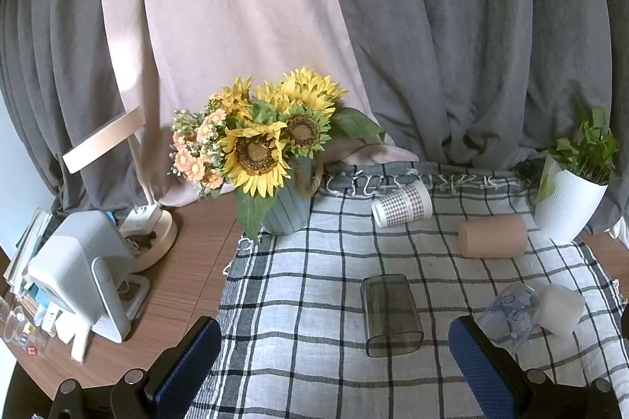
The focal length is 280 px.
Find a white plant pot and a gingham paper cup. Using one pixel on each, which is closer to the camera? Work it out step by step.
White plant pot: at (564, 212), depth: about 37.5 cm
Gingham paper cup: at (409, 204), depth: about 45.4 cm
Compare the depths: 37.5 < 45.4
Answer: white plant pot
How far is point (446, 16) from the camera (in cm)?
32.1
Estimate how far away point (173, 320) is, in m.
0.38
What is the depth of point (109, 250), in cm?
32.5
